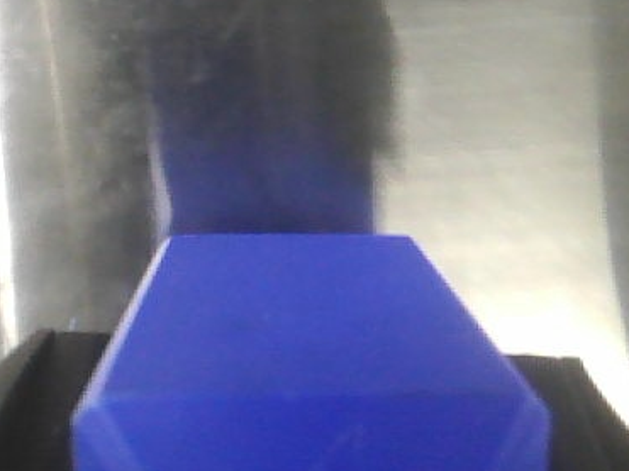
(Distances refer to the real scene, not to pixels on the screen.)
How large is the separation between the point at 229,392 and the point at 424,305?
0.032 meters

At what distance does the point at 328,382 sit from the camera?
0.257 ft

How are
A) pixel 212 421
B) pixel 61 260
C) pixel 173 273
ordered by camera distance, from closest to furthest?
pixel 212 421 < pixel 173 273 < pixel 61 260

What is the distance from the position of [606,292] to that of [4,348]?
0.371 feet

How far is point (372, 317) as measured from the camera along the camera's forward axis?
9.7 cm

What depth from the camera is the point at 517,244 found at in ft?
0.525

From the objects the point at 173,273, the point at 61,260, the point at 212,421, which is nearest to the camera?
the point at 212,421

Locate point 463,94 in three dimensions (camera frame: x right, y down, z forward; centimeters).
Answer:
(2.7, -2.5, 15.1)

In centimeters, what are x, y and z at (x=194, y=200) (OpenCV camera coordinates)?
(-2.1, -0.6, 14.7)

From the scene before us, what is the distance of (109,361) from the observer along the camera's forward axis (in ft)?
0.268

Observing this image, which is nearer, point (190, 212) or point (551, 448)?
point (551, 448)

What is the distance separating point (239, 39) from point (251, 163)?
22mm

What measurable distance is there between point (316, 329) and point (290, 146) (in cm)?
6.3

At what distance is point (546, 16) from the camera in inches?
5.84

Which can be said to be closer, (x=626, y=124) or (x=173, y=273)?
(x=173, y=273)

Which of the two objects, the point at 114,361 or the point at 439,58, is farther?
the point at 439,58

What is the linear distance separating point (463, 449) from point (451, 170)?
3.47 inches

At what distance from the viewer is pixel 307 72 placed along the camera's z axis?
14.6 cm

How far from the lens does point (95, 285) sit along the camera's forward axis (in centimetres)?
14.9

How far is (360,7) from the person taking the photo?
0.470 ft

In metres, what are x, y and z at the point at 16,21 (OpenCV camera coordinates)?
(-0.049, -0.035, 0.136)

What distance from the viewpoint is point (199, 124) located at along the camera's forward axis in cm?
14.6
